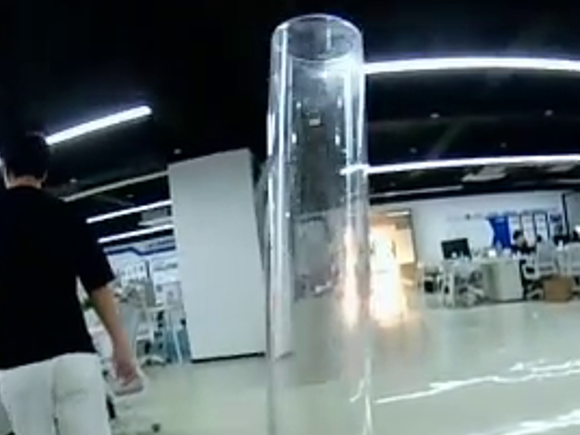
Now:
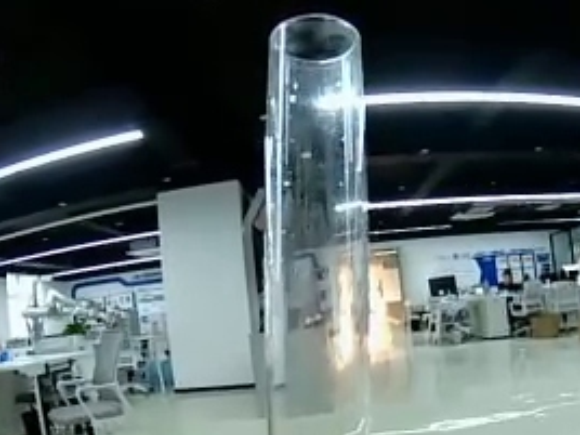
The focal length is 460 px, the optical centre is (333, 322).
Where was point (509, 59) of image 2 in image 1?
[518, 25]
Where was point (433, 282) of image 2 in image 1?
[446, 244]
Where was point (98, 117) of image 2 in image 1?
[105, 95]
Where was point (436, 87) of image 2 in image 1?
[444, 54]
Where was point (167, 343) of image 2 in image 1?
[183, 312]
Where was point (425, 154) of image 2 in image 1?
[435, 118]
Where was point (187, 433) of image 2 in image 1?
[206, 404]
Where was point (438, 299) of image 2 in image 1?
[451, 262]
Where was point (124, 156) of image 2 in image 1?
[133, 131]
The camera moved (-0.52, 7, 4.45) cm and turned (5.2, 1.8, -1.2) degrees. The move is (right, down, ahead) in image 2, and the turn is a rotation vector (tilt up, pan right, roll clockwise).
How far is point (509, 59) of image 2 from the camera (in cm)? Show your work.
Match in image 1: (518, 25)
Lens distortion: too large to triangulate
Depth ≈ 295.2 cm
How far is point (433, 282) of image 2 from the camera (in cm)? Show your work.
Match in image 1: (446, 244)
Lens distortion: small
With the camera's turn undone = (446, 244) rotated by (-5.2, -1.8, 1.2) degrees = (431, 289)
Disparity in y = 289 − 282 = 7 px, too small to triangulate
Depth ≈ 535.3 cm
